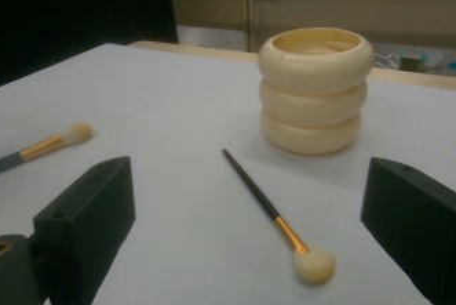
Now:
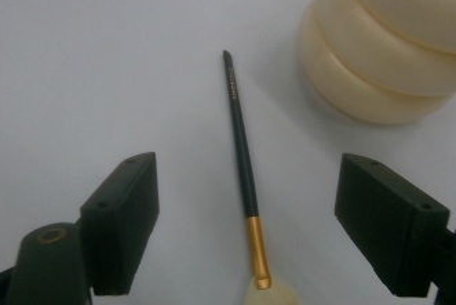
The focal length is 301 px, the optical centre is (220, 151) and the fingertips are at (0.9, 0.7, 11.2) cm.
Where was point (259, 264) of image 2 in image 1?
[294, 241]
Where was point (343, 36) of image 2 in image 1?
[283, 109]
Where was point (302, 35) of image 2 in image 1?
[263, 125]
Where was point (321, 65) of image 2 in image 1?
[280, 133]
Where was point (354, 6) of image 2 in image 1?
[280, 93]
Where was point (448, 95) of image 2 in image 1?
[358, 113]
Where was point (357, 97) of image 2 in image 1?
[309, 138]
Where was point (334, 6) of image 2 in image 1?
[271, 99]
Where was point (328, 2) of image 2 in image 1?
[267, 99]
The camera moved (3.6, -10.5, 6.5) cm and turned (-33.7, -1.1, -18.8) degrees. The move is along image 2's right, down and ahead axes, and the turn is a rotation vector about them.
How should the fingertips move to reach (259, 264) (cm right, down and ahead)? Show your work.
In image 1: (294, 241)
Lens distortion: small
Without the rotation = (294, 241) rotated by (33.7, 1.1, 18.8) degrees = (295, 82)
Shift in y = 82 - 264 = -182 px
Pixels from centre = 82 - 151 = -69 px
Depth = (focal length · move down - pixels from centre · move ahead) / shift = (301 · (-10.5) - (-69) · 6.5) / (-182) = (-3160.5 - (-448.5)) / (-182) = -2712 / (-182) = 14.9 cm
Right of the camera = (x - centre x) · depth / focal length = (259 - 220) · 14.9 / 301 = 1.9 cm
Down from the camera = (y - centre y) · depth / focal length = (264 - 151) · 14.9 / 301 = 5.6 cm
From the fingertips = (right, down, depth) - fingertips = (1.9, 5.6, 14.9) - (0.9, 0.7, 11.2) = (1.0, 4.9, 3.7) cm
If I closed now, would that point be between the fingertips? no
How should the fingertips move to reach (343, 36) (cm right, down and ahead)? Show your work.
In image 1: (283, 109)
Lens distortion: small
Without the rotation = (283, 109) rotated by (33.7, 1.1, 18.8) degrees = (357, -77)
Shift in y = -77 - 36 = -113 px
Pixels from centre = -77 - 151 = -228 px
Depth = (focal length · move down - pixels from centre · move ahead) / shift = (301 · (-10.5) - (-228) · 6.5) / (-113) = (-3160.5 - (-1482)) / (-113) = -1678.5 / (-113) = 14.9 cm
Right of the camera ≈ 6.2 cm
Down from the camera ≈ -5.8 cm
From the fingertips = (right, down, depth) - fingertips = (6.2, -5.8, 14.9) - (0.9, 0.7, 11.2) = (5.3, -6.5, 3.7) cm
If I closed now, would that point be between the fingertips? no
